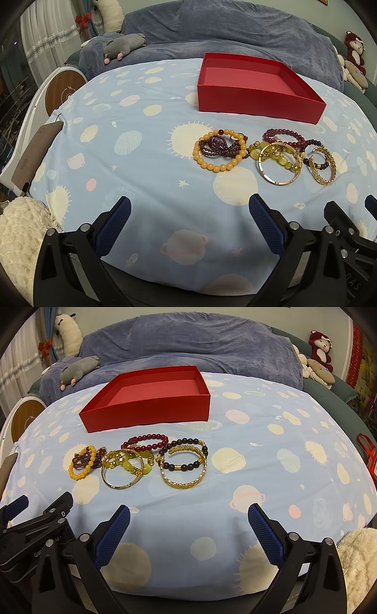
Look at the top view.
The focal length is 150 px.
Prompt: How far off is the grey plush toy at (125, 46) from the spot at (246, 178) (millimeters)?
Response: 1231

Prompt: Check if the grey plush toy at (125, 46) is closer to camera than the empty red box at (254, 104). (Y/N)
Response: N

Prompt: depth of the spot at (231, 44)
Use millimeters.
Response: 806

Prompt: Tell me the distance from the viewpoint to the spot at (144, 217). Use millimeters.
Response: 132

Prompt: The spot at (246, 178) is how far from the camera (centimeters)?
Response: 15.2

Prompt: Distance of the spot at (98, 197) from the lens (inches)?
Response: 5.9

